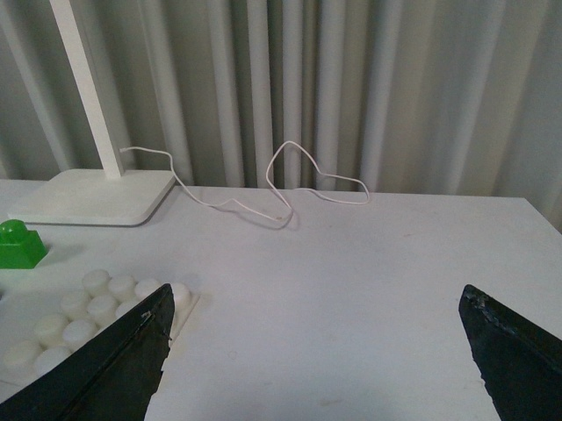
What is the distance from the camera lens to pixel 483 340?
8.9 centimetres

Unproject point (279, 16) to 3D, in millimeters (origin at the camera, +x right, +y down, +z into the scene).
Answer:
(-2, -280, 488)

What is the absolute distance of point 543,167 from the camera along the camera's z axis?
553 millimetres

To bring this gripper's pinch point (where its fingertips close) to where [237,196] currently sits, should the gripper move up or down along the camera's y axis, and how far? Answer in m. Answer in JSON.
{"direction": "up", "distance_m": 0.053}

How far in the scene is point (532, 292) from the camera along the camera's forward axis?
371mm

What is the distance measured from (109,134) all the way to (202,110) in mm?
152

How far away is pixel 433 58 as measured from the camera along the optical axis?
20.20 inches

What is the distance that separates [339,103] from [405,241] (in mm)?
230

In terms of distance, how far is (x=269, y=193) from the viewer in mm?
570

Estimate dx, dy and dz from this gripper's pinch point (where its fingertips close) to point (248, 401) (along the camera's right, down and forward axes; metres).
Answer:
(-0.034, 0.125, 0.175)

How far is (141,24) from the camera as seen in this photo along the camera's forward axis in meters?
0.527

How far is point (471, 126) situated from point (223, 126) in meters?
0.385

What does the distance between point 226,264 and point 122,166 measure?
306 mm

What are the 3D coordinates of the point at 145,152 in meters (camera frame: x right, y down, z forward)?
(-0.243, -0.112, 0.623)

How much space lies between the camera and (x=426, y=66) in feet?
1.697

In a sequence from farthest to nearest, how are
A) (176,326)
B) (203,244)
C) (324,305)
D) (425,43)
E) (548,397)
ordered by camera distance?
(425,43) > (203,244) > (324,305) > (176,326) > (548,397)

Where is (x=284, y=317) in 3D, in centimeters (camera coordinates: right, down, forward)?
(0.3, 10.2, 34.8)

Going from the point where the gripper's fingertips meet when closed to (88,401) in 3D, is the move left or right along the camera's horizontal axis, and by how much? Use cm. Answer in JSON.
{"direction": "left", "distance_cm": 4.3}

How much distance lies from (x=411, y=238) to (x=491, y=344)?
39.1 centimetres

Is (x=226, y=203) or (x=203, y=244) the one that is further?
(x=226, y=203)

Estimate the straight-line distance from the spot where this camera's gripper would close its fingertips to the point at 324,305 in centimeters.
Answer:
27.3

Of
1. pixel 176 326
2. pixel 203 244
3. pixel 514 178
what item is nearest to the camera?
pixel 176 326

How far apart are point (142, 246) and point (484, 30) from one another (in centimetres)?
53.7

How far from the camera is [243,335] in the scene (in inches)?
12.97

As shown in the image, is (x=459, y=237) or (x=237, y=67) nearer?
(x=459, y=237)

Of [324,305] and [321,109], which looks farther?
[321,109]

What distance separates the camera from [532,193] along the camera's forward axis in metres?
0.577
